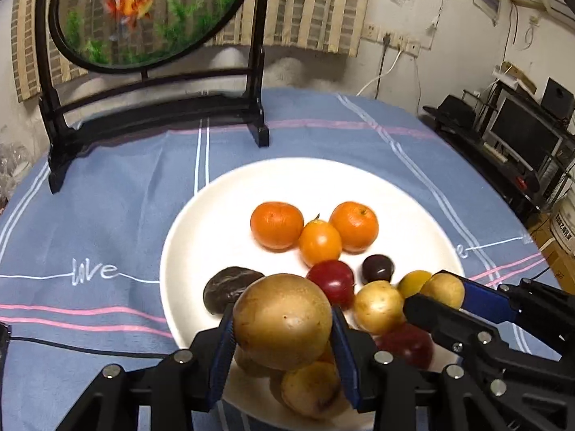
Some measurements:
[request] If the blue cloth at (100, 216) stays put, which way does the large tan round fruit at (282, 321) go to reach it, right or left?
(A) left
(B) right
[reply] (A) left
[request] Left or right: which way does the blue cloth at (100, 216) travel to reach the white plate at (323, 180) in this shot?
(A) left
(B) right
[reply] (B) right
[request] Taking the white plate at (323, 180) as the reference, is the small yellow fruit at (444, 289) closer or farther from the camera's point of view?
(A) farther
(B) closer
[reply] (B) closer
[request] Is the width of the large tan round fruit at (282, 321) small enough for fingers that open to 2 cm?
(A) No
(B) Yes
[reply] (A) No
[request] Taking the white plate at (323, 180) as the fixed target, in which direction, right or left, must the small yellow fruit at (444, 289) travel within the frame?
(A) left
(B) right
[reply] (A) left
